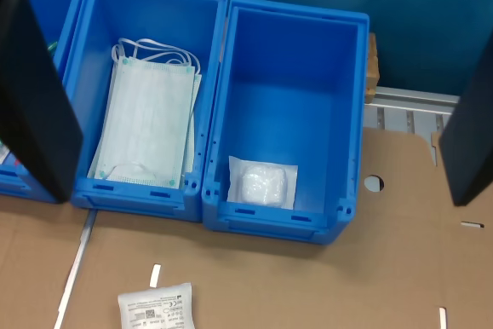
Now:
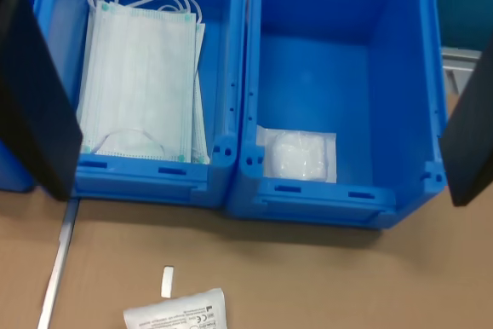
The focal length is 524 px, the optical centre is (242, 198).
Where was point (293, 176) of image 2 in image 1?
[254, 201]
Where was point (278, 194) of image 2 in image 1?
[237, 215]
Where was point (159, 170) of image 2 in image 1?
[151, 193]
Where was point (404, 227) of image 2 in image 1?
[345, 243]
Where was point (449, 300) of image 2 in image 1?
[371, 302]
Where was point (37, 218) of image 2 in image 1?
[65, 223]
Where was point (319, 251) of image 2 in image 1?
[274, 258]
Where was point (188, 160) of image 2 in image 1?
[177, 184]
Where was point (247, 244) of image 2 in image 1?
[218, 250]
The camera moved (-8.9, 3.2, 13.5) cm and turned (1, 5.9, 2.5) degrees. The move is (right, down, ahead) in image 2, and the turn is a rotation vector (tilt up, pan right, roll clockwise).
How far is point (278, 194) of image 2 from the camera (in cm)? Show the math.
Same point in image 1: (237, 215)
Lens distortion: small
Corrected for the turn = (237, 215) rotated by (-1, -5.9, -2.5) degrees = (184, 226)
Disparity in x = 184 - 278 = -94 px
Pixels from centre = 184 - 242 = -58 px
Depth = (focal length * move right - pixels from centre * move ahead) / disparity = (524 * (-8.9) - (-58) * 13.5) / (-94) = (-4663.6 - (-783)) / (-94) = -3880.6 / (-94) = 41.3 cm
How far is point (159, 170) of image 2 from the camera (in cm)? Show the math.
Same point in image 1: (151, 193)
Lens distortion: small
Corrected for the turn = (151, 193) rotated by (-1, -5.9, -2.5) degrees = (94, 207)
Disparity in x = 94 - 159 = -65 px
Pixels from centre = 94 - 242 = -148 px
Depth = (focal length * move right - pixels from centre * move ahead) / disparity = (524 * (-8.9) - (-148) * 13.5) / (-65) = (-4663.6 - (-1998)) / (-65) = -2665.6 / (-65) = 41.0 cm
